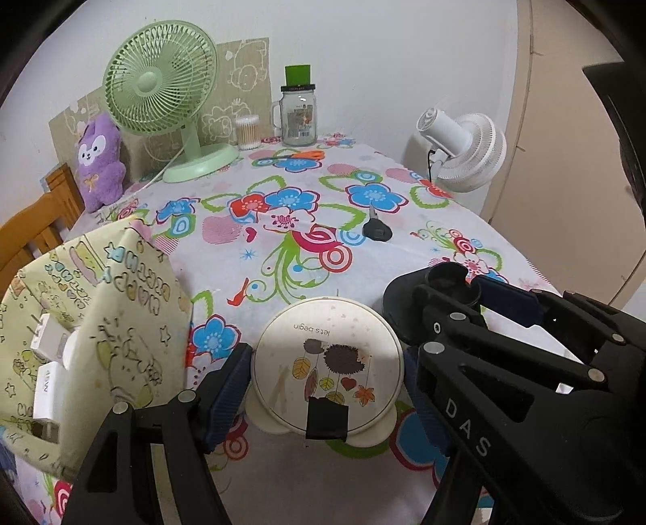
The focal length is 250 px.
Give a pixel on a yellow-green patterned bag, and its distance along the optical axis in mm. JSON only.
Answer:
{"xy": [121, 323], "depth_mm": 87}

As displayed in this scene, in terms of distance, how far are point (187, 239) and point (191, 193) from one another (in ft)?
0.450

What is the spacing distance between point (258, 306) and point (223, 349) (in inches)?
1.78

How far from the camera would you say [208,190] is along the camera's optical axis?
1.125 ft

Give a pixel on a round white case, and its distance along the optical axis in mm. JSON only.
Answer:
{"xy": [327, 364], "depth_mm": 110}

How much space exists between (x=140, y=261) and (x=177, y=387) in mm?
82

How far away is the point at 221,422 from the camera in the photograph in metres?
0.069

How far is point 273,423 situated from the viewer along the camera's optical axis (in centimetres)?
9.3

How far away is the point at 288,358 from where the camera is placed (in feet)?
0.364

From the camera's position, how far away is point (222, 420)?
0.229 feet

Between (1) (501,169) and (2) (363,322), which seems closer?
(2) (363,322)

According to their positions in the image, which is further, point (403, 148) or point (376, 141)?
point (403, 148)

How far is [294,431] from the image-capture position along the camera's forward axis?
91mm

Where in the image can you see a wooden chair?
(36,226)

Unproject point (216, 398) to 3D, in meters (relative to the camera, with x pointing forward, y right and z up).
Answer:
(0.070, -0.036, -0.039)

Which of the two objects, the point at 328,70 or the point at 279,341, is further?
the point at 328,70

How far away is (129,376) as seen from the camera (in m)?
0.083

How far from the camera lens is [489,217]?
3.510 ft

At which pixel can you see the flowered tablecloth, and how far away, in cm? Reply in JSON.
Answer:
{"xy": [283, 202], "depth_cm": 30.1}

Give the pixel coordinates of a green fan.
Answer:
[162,81]

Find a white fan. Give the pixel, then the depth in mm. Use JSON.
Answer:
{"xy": [464, 150], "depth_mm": 570}

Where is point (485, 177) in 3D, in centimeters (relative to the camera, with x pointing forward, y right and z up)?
(54.4, 44.8, 29.1)

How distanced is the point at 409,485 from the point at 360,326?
0.103 m
